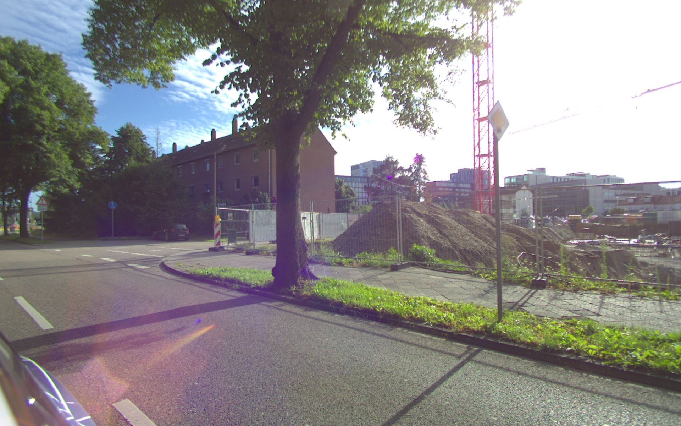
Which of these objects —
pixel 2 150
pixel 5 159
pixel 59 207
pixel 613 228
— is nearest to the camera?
pixel 5 159

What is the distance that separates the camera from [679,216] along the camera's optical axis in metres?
66.6

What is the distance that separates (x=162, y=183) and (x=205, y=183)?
38.8 ft

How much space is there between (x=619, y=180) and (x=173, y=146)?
61861mm

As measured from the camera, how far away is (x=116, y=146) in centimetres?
3983

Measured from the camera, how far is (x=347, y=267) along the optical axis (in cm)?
1016

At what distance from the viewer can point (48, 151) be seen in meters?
31.0

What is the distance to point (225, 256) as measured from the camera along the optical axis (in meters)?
13.9

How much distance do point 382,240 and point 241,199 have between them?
19.7 meters

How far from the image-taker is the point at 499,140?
16.3 ft

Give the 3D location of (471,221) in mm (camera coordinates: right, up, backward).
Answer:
(6906, -474, -17928)

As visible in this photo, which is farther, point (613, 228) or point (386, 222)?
point (613, 228)

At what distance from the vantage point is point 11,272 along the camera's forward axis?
33.6 feet

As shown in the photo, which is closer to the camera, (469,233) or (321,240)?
(469,233)

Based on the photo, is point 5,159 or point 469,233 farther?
point 5,159

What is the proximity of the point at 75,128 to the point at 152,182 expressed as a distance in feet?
29.8

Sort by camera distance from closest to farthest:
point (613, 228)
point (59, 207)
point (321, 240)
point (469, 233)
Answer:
point (469, 233) → point (321, 240) → point (59, 207) → point (613, 228)

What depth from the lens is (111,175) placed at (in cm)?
3860

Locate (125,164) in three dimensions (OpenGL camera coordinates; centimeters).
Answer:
(-2294, 499, -3867)

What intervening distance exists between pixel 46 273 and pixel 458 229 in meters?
15.4

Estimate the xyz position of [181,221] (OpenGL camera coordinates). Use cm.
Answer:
(-1437, -86, -3300)

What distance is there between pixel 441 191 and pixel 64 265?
488 inches

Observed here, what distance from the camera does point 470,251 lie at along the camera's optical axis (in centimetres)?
1502
